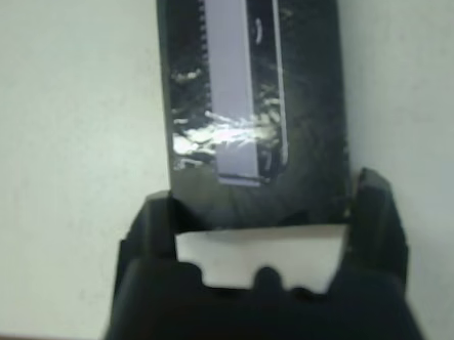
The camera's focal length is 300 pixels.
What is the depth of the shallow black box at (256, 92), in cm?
9.9
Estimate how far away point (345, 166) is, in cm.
9.6
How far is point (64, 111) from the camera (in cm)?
13.8
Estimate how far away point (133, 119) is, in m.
0.135
